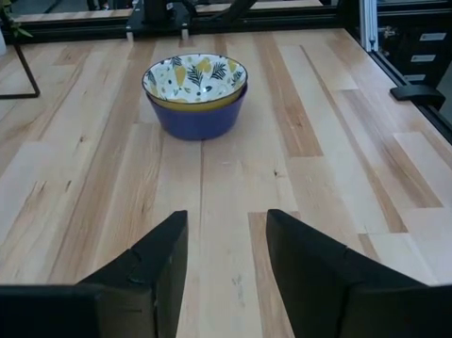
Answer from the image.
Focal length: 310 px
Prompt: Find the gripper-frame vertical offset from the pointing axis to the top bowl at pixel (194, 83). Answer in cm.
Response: Up by 2.9 centimeters.

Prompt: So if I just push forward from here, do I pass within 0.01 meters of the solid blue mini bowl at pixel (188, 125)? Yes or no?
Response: No.

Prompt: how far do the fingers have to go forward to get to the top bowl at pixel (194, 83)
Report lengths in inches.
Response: 12.7 inches.

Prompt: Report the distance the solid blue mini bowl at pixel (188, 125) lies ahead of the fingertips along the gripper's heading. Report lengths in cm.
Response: 23.7 centimeters.

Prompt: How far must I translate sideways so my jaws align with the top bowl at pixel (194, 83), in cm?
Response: Left by 2.1 centimeters.

